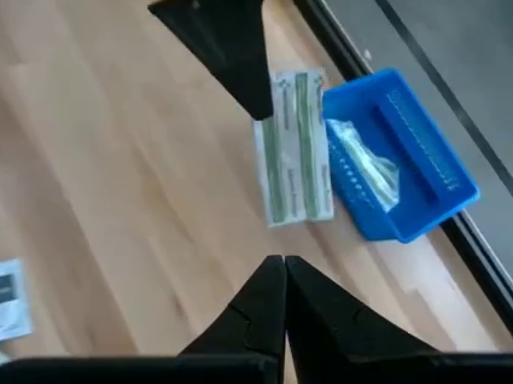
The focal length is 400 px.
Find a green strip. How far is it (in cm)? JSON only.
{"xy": [301, 77], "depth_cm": 20.4}
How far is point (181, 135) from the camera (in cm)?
36.4
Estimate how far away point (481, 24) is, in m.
2.018
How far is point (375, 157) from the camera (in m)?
0.406
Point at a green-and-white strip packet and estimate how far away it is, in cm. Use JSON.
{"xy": [290, 134], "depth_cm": 20.6}
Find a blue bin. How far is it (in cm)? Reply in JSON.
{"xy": [373, 102], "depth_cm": 41.9}
